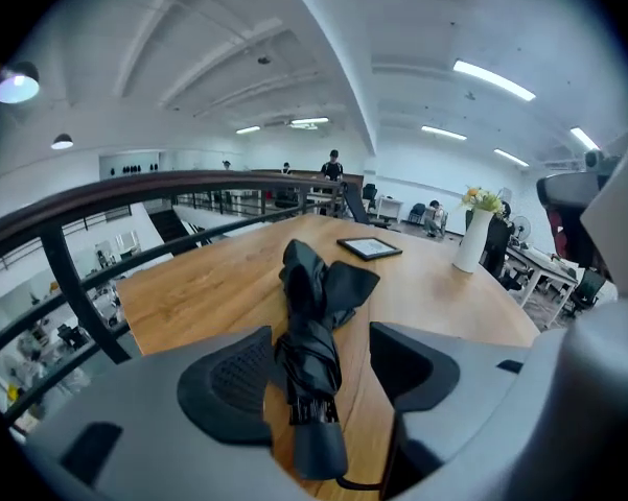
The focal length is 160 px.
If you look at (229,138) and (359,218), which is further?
(229,138)

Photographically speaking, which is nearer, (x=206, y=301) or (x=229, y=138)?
(x=206, y=301)

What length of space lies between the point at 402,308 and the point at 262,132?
8069 millimetres

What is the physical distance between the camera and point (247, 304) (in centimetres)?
26.8

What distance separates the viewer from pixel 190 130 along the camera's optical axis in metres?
4.173

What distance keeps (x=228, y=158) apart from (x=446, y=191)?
924.8 centimetres

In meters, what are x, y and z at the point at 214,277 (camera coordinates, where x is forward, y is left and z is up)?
(0.324, 0.226, -0.060)

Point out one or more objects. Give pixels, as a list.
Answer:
- umbrella [308,341]

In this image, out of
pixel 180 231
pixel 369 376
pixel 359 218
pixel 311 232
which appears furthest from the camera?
pixel 180 231

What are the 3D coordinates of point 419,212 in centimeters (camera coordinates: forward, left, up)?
(542.7, -414.9, 151.7)

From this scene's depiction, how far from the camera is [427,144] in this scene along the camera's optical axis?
13.966ft

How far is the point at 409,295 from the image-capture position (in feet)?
1.101

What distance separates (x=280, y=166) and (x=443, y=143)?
649.0 cm

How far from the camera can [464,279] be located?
0.422 metres

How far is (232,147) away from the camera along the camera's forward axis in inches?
237.22

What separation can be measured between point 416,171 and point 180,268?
22.433 ft

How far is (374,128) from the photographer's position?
3.539 m

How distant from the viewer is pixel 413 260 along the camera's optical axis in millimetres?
529
